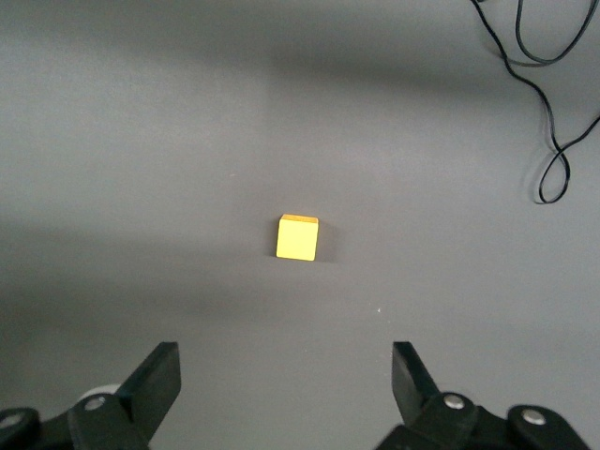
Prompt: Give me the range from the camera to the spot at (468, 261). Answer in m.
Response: 0.517 m

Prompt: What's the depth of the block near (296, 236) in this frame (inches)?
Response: 18.4 in

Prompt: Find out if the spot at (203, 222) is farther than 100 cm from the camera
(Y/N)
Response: N

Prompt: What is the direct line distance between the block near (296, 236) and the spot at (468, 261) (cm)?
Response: 25.2 cm

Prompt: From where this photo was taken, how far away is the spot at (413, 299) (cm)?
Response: 52.8 cm

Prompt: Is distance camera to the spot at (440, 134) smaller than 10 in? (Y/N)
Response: N

